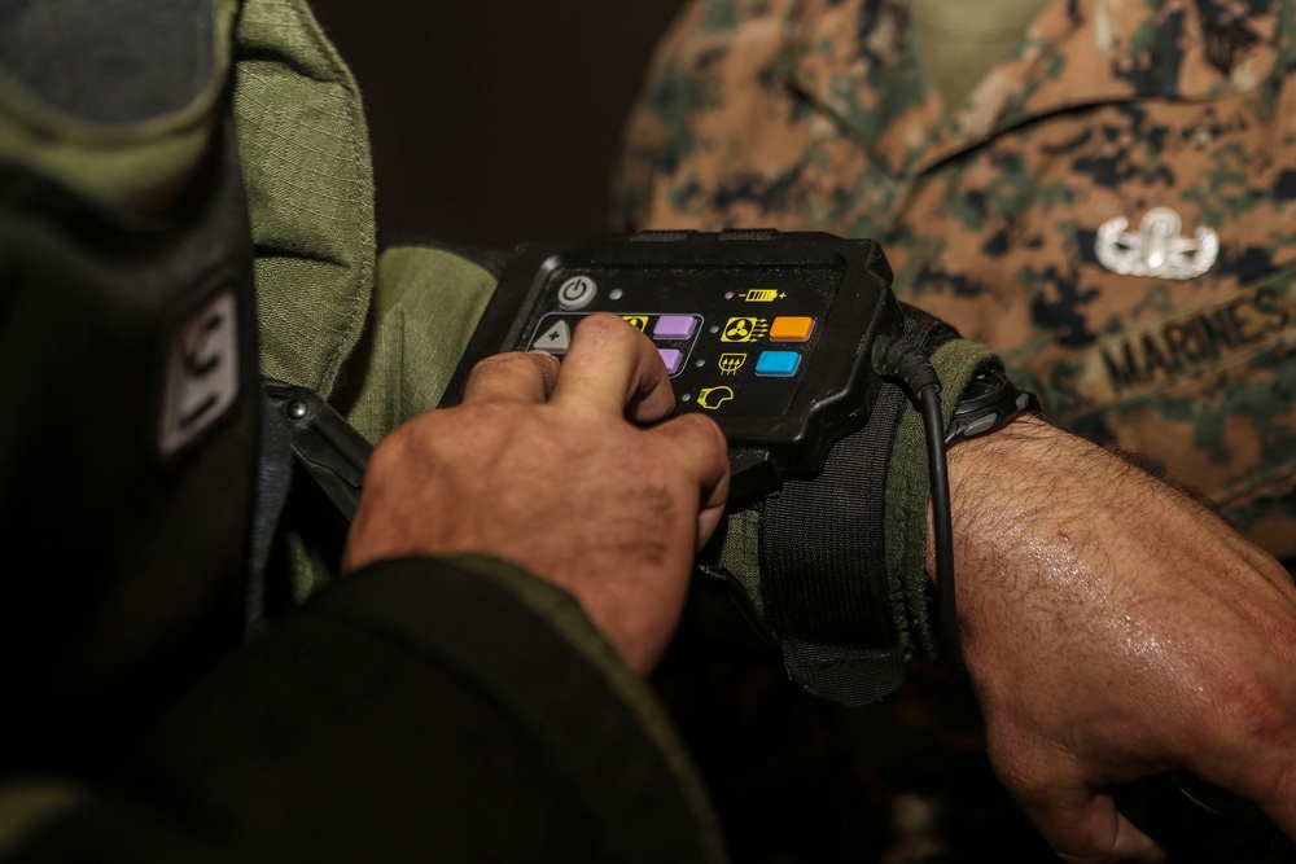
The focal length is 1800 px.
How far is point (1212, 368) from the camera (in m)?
0.769
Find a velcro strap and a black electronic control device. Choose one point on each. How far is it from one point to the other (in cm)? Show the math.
Velcro strap: pixel (841, 558), depth ~ 49.2 cm
Black electronic control device: pixel (718, 332), depth ~ 52.1 cm
Offset across the image ~ 7.1 cm
Depth offset = 52.1 - 49.2 = 2.9 cm
Total distance = sqrt(offset across the image**2 + depth offset**2) = sqrt(7.1**2 + 2.9**2) = 7.7 cm
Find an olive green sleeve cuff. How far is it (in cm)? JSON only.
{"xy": [918, 498], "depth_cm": 49.5}
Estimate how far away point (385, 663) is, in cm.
37.9
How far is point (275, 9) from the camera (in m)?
0.482
